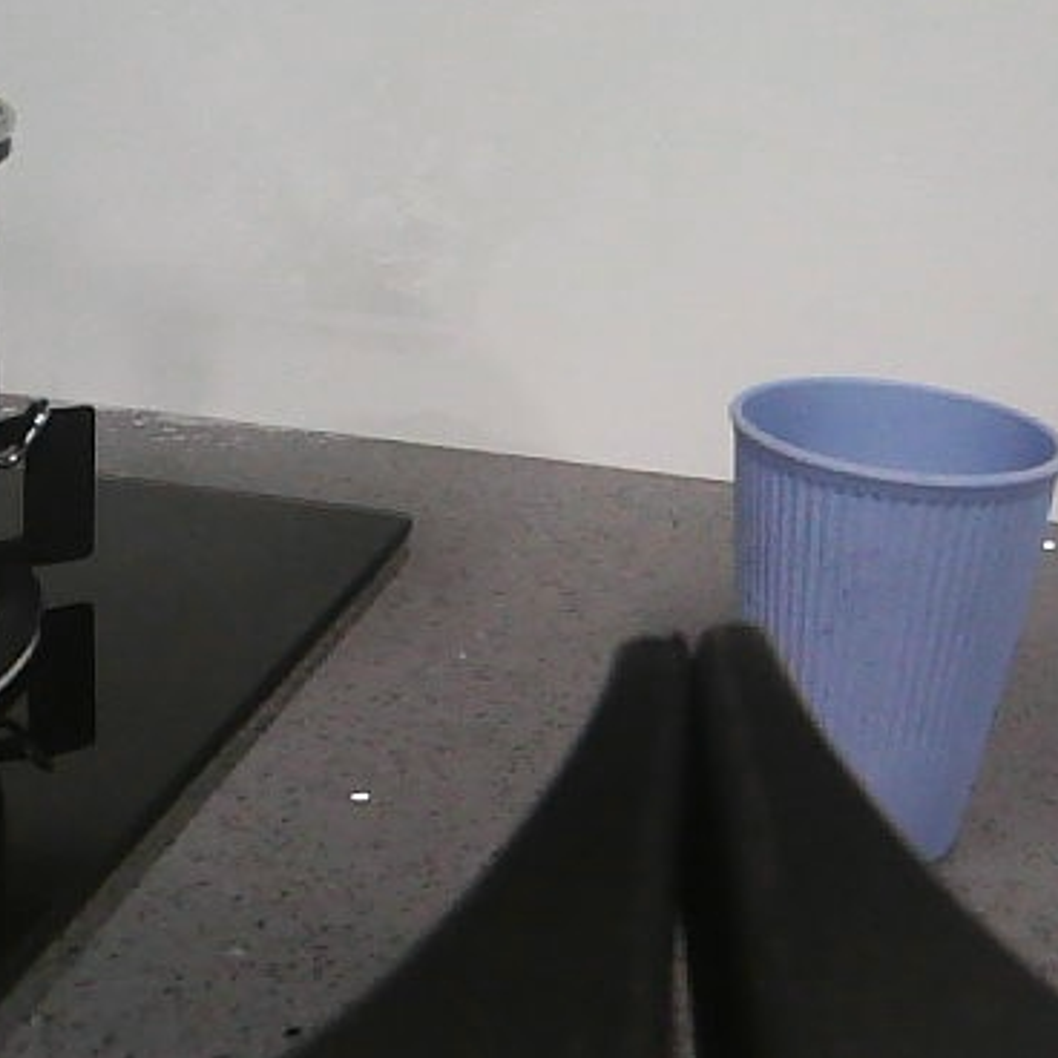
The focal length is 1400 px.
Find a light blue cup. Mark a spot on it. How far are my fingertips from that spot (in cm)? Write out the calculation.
Where the fingertips would meet: pixel (715, 735), depth ≈ 11.7 cm
Light blue cup: pixel (889, 498), depth ≈ 30.6 cm
Ahead = object depth − fingertip depth = 30.6 − 11.7 = 18.9 cm
Right of the fingertips ≈ 3.9 cm
Down from the fingertips ≈ 0.0 cm
Total distance = √(ahead² + right² + down²) = √(18.9² + 3.9² + 0.0²) = 19.3 cm
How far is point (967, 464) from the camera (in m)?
0.371
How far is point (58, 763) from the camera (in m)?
0.348
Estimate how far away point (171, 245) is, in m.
0.616
